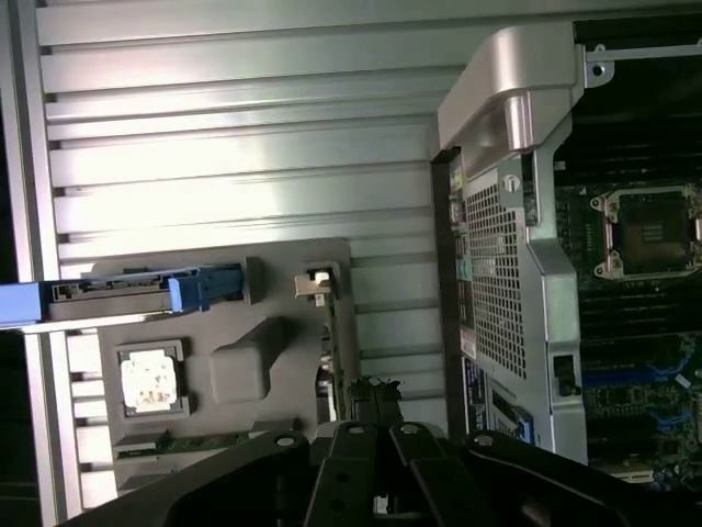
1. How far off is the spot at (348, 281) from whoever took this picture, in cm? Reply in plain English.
The distance from the camera to the spot at (348, 281) is 37 cm.
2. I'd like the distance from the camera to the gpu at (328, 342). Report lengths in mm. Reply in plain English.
Looking through the camera, the gpu at (328, 342) is about 296 mm away.
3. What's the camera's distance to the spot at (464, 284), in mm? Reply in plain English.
Looking through the camera, the spot at (464, 284) is about 334 mm away.
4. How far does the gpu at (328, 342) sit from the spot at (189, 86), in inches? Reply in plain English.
As the crow flies, the spot at (189, 86) to the gpu at (328, 342) is 10 in.
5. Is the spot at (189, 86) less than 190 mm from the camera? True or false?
false
